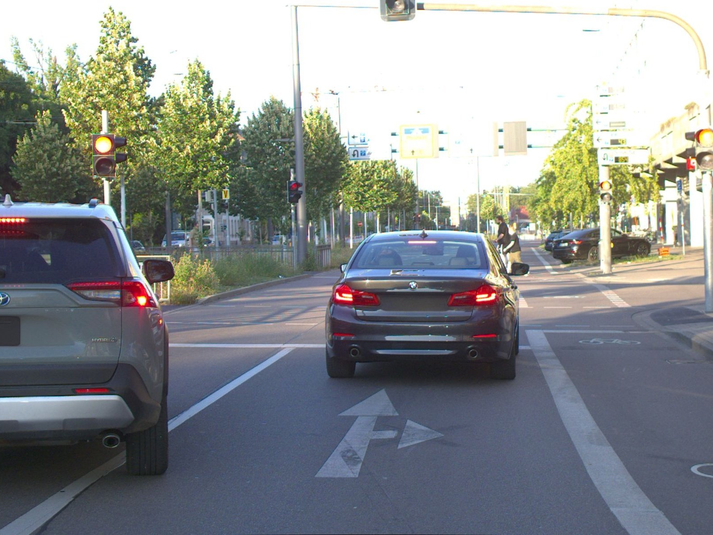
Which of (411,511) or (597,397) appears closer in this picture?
(411,511)

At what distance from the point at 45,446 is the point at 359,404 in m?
4.86

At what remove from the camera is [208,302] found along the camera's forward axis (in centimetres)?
2872

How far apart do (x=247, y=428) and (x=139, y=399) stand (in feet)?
10.7

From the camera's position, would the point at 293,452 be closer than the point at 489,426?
Yes

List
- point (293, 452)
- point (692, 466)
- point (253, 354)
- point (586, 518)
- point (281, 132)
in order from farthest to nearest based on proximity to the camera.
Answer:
point (281, 132), point (253, 354), point (293, 452), point (692, 466), point (586, 518)

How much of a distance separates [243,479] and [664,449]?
2.98 m

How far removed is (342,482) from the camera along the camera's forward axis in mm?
8921

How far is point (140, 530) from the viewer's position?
749 centimetres

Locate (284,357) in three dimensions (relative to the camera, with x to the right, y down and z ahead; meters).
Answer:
(-0.82, 1.01, 17.25)

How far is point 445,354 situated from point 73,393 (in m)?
6.45

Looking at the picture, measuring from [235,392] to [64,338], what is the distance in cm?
566

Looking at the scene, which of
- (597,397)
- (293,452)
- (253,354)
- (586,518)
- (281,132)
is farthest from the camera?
(281,132)

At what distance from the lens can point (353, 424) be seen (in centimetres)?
1160

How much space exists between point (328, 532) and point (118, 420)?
1.37 m

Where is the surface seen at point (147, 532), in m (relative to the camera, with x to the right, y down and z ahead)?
(-1.02, 1.29, 7.50)

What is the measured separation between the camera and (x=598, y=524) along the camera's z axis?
775 centimetres

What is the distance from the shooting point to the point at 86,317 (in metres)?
8.17

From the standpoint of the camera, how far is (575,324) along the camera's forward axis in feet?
75.3

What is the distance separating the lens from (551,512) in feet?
26.4

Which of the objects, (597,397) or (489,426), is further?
(597,397)

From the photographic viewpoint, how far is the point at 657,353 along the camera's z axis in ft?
58.7

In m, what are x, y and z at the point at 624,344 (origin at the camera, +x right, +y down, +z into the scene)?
(3.37, 0.96, 19.22)
